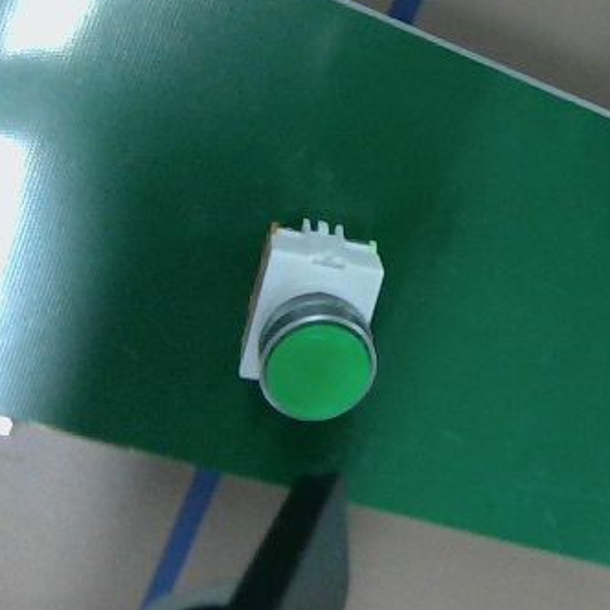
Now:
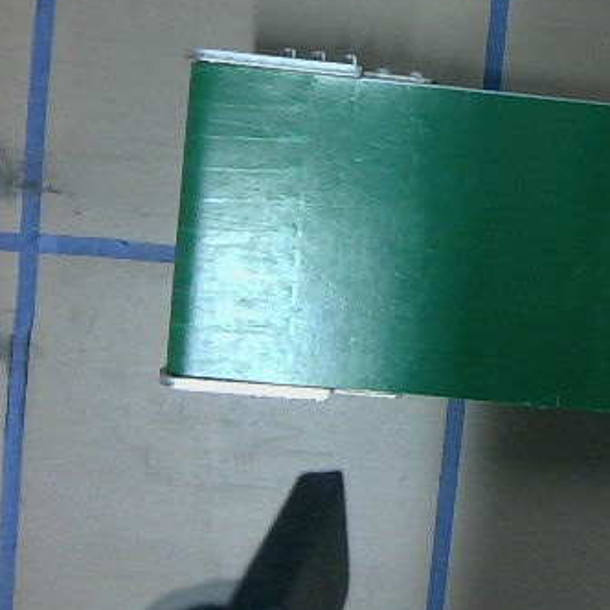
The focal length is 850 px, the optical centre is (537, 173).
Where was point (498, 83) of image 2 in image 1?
[415, 7]
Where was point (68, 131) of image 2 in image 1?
out of view
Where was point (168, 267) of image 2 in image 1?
out of view
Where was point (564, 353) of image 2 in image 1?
[408, 443]
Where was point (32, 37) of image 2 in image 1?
out of view
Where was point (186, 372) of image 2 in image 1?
out of view
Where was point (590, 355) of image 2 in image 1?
[445, 453]
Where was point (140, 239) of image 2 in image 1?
out of view
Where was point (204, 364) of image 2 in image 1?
out of view
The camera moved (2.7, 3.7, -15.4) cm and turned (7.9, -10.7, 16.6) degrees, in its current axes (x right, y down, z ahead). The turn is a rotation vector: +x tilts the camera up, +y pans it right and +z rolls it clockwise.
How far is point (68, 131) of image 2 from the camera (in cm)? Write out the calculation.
Match in image 1: out of view, so can't triangulate
Depth ≈ 46.1 cm
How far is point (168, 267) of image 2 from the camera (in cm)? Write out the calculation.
Match in image 1: out of view, so can't triangulate
Depth ≈ 46.8 cm
